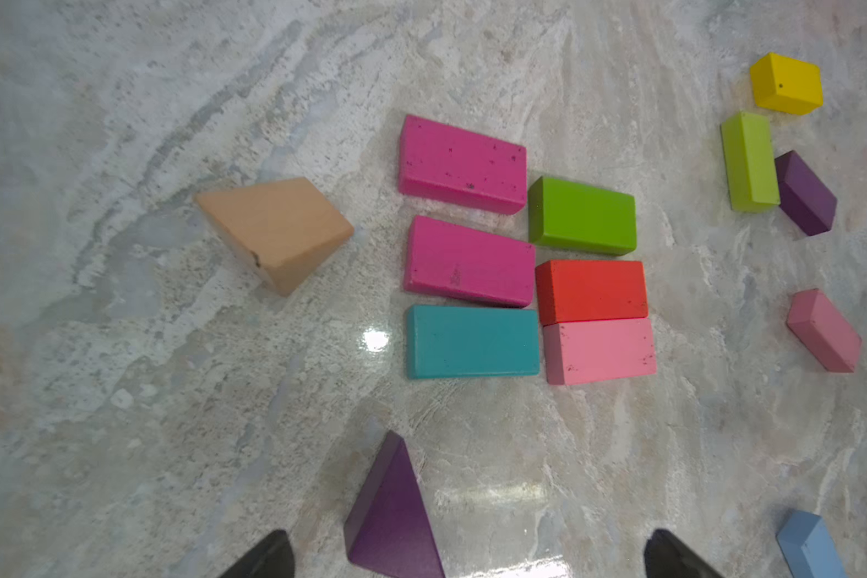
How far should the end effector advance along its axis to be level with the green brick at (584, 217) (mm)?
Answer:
135 millimeters.
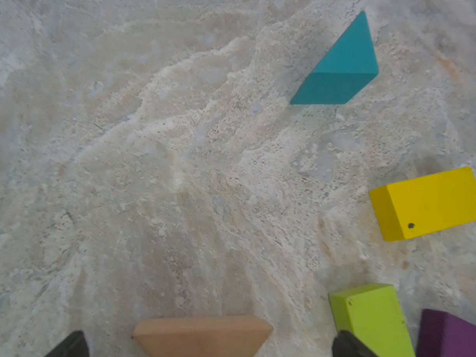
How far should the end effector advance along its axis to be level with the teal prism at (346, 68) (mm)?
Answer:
94 millimeters.
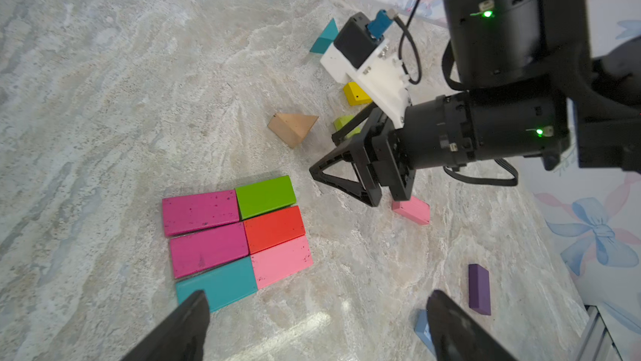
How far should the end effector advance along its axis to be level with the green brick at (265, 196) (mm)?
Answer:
149 millimeters.
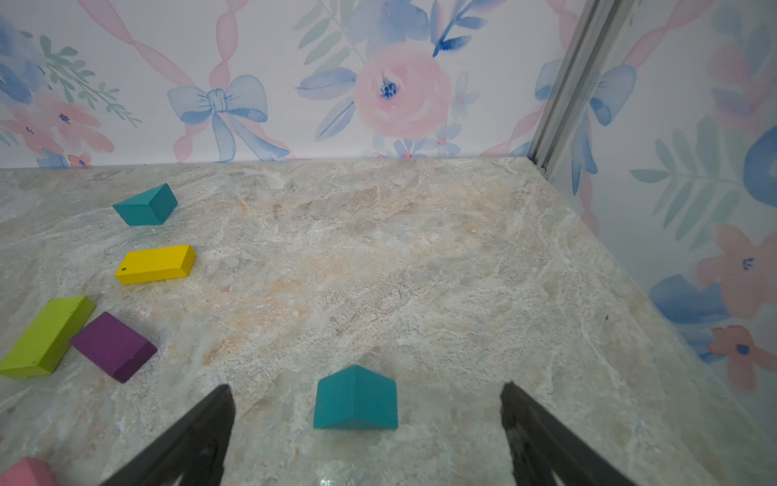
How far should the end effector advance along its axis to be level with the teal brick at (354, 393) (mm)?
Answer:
50 millimeters.
